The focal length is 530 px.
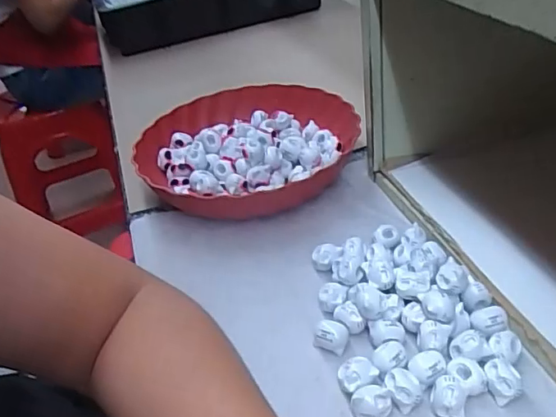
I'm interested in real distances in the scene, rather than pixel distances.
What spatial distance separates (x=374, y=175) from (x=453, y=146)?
0.421 feet

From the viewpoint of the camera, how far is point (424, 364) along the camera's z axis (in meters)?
0.36

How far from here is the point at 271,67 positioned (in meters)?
1.03

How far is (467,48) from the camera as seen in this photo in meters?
0.47

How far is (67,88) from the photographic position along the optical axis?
1.38 meters

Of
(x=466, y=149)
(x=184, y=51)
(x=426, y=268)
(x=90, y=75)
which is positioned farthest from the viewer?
(x=90, y=75)

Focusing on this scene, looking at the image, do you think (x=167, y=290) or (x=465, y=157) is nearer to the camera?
(x=167, y=290)

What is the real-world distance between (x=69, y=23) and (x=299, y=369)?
137.8 cm

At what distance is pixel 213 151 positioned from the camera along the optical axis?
1.895 ft

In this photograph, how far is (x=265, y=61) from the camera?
3.411 ft

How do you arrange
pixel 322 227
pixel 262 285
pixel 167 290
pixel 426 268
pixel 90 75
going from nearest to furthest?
pixel 167 290 → pixel 426 268 → pixel 262 285 → pixel 322 227 → pixel 90 75

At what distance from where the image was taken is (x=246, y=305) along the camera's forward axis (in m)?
0.45

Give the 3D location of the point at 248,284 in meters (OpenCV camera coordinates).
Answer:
(-0.026, 0.067, 0.470)

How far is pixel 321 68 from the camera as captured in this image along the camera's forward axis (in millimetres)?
1036

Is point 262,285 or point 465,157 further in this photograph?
point 465,157

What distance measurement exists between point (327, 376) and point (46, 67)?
120.2 cm

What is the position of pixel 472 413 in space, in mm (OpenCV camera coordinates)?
(125, 131, 342)

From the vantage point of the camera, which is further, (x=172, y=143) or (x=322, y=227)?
(x=172, y=143)

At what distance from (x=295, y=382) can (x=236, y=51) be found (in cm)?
78.0

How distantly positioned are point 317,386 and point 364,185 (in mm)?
250

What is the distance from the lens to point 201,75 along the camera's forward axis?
1046 mm

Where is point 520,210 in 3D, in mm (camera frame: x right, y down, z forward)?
(320, 3, 706)

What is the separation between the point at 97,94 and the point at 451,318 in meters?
1.21
